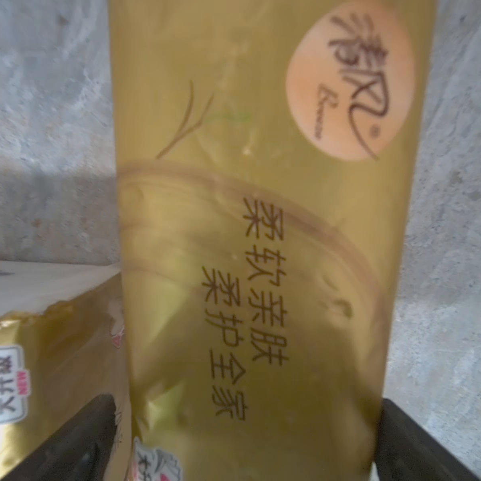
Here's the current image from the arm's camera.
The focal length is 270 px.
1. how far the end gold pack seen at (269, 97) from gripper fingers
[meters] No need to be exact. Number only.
0.09
